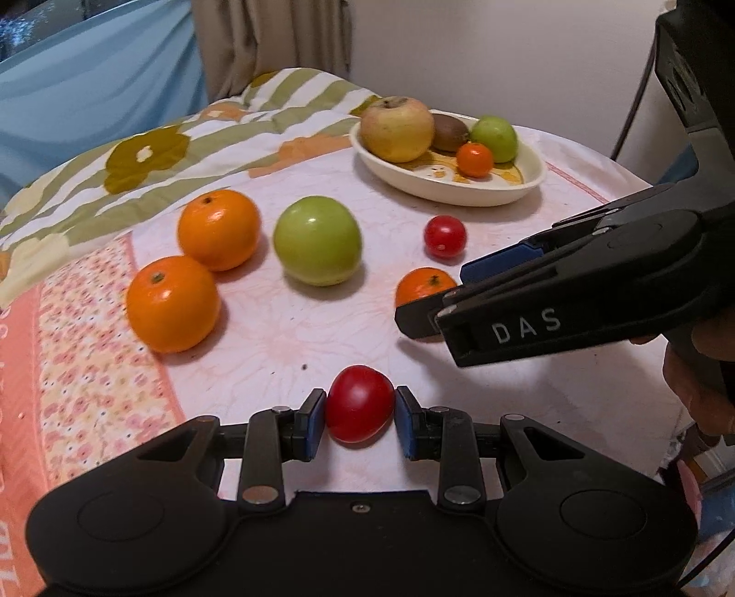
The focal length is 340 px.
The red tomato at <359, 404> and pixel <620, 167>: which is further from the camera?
pixel <620, 167>
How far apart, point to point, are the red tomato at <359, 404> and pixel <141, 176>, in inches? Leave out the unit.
32.4
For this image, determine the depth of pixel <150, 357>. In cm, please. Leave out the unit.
17.9
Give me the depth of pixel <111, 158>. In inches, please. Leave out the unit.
26.5
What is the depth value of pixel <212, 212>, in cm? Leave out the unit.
19.5
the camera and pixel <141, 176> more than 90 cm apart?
No
